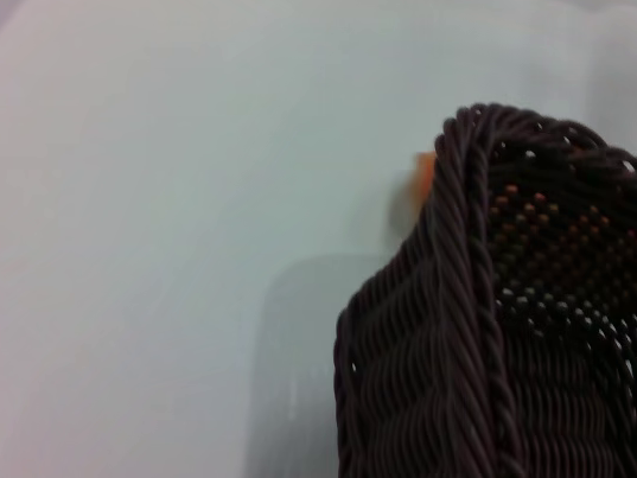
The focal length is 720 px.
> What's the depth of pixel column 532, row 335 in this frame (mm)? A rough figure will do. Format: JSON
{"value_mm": 357}
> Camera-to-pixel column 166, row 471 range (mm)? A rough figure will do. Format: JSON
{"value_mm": 319}
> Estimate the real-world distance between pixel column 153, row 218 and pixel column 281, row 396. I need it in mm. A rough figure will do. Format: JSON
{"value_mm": 113}
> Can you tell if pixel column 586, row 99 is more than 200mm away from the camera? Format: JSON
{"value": true}
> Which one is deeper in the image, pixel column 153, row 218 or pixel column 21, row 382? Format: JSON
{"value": "pixel column 153, row 218"}
